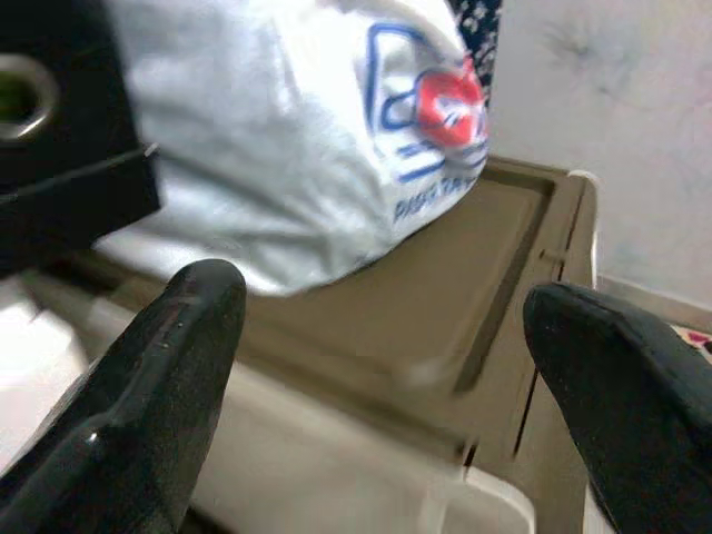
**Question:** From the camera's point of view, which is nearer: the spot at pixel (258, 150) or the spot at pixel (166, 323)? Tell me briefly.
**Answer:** The nearer one is the spot at pixel (166, 323).

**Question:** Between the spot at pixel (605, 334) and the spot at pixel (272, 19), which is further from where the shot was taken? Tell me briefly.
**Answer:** The spot at pixel (272, 19).

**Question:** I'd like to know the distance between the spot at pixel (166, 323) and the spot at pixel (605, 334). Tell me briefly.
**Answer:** Close to 0.07 m.

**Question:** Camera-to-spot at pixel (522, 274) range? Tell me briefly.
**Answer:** The spot at pixel (522, 274) sits about 0.31 m away.

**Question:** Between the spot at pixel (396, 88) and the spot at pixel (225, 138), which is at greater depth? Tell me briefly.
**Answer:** The more distant is the spot at pixel (396, 88).

